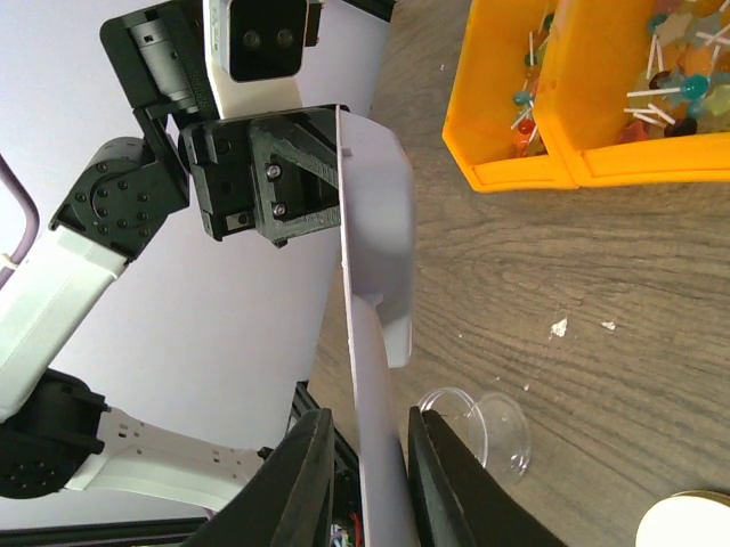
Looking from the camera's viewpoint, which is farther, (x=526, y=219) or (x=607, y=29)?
(x=526, y=219)

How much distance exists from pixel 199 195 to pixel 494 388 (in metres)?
0.30

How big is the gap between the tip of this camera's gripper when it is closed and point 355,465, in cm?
56.2

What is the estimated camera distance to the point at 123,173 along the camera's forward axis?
0.946 ft

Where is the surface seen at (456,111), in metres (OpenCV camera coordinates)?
(0.086, -0.149, 0.406)

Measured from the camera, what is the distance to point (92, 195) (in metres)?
0.29

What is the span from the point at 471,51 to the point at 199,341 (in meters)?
0.63

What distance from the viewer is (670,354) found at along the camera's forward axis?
27.7 cm

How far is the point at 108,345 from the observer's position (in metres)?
0.72

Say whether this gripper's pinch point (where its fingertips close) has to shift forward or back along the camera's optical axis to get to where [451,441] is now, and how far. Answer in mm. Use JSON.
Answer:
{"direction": "back", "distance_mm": 20}

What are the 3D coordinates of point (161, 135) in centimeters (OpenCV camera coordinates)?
(-13.4, -9.2, 29.5)

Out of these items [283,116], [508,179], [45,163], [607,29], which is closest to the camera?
[283,116]

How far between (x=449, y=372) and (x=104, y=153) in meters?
0.37

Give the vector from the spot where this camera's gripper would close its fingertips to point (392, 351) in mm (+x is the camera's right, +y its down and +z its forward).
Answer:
(9, -8, 55)

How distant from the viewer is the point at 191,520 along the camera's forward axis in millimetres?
835

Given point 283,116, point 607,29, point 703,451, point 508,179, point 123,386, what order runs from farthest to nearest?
point 123,386, point 508,179, point 607,29, point 703,451, point 283,116

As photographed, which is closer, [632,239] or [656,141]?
[656,141]

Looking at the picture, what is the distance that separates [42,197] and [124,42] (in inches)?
20.43

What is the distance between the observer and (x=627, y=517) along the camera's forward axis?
28.3 cm

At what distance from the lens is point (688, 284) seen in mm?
275

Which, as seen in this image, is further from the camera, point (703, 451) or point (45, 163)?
point (45, 163)

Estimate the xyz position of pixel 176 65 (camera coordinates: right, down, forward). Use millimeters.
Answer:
(-114, -127, 269)

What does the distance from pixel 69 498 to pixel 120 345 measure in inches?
11.10

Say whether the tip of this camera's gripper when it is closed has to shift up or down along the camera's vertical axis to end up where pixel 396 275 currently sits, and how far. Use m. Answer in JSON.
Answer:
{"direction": "up", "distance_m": 0.034}

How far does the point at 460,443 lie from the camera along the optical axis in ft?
0.24

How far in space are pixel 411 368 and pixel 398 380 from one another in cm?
2.9

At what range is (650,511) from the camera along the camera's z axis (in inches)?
10.32
